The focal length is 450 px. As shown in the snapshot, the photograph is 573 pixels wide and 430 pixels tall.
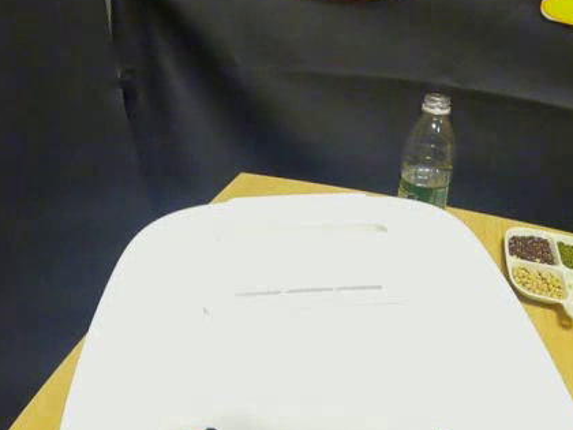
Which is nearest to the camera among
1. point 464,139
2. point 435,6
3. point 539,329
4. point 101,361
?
point 101,361

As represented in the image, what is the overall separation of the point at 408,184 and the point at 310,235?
0.726 feet

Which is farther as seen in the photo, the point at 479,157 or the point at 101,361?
the point at 479,157

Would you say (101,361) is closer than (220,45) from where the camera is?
Yes

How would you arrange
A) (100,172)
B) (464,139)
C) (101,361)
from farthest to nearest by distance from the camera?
(100,172)
(464,139)
(101,361)

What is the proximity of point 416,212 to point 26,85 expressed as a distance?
0.627m

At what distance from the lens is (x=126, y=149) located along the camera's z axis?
0.773 metres

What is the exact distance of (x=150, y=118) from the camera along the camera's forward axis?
2.518 feet

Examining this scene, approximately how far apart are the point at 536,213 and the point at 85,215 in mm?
797

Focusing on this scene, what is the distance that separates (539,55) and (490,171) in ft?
0.769

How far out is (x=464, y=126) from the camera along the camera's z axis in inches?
24.66

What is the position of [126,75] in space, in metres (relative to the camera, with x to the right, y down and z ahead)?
(-0.292, -0.292, 0.717)

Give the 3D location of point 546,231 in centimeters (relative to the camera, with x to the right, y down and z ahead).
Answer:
(36.1, 1.5, 53.2)

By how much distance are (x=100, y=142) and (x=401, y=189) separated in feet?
1.760

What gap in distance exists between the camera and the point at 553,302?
40.2 cm

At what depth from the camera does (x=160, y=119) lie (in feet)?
2.517

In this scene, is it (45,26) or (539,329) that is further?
(45,26)

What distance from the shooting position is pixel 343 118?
678 mm

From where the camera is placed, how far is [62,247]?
715mm

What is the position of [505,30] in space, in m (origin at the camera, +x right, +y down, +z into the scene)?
(0.309, -0.329, 0.540)

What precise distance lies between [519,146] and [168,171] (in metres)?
0.625

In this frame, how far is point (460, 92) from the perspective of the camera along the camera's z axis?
1.986ft

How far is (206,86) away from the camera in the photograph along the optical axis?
71.5cm
